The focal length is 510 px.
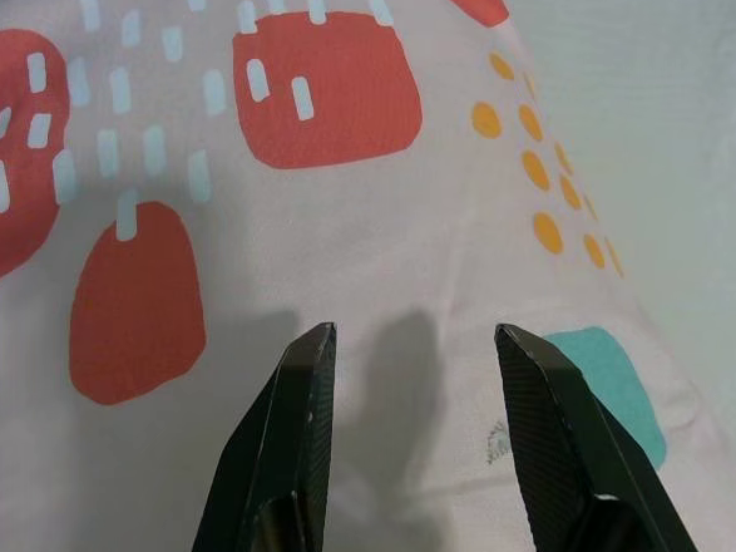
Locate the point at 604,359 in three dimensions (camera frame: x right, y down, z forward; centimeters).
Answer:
(8.1, 2.8, 17.1)

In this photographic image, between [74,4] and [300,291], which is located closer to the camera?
[300,291]

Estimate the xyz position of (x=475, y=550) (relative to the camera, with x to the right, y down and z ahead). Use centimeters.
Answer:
(3.0, 7.7, 14.1)

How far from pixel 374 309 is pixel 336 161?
0.055 meters

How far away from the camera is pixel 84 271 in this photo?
6.41 inches

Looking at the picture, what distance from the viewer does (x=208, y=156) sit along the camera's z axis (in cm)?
17.8

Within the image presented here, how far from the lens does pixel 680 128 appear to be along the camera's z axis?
0.382 m

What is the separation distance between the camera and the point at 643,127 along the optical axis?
0.379m

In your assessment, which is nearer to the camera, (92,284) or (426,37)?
(92,284)

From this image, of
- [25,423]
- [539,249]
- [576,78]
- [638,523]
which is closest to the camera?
[638,523]

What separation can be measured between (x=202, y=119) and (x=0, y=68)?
8.3 centimetres

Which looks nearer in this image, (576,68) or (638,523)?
(638,523)

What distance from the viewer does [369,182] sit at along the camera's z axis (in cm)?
17.4

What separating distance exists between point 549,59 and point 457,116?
246 mm

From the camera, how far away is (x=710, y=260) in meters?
0.351

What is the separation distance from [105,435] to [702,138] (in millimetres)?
435

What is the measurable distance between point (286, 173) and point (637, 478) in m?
0.138

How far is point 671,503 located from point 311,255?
118 millimetres

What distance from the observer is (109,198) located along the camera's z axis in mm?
173

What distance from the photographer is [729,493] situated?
6.90 inches

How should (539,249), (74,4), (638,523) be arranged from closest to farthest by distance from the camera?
(638,523)
(539,249)
(74,4)

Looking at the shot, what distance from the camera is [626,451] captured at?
0.074 metres

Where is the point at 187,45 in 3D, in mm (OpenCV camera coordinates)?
(-69, -88, 193)
